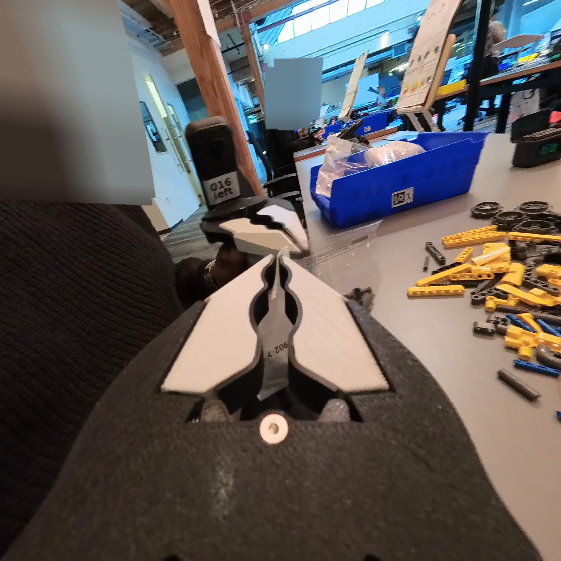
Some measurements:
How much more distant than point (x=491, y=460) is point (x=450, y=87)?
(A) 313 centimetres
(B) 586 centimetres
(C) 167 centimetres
(A) 313 centimetres
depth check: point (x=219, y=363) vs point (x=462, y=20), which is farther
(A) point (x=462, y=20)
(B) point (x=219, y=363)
(A) point (x=462, y=20)
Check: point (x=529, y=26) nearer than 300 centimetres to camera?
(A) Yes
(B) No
(B) No
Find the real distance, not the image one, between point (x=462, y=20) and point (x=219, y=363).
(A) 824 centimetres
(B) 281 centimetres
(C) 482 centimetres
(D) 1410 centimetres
(A) 824 centimetres
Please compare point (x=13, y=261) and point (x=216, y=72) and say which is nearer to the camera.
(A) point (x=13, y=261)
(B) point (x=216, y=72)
(A) point (x=13, y=261)
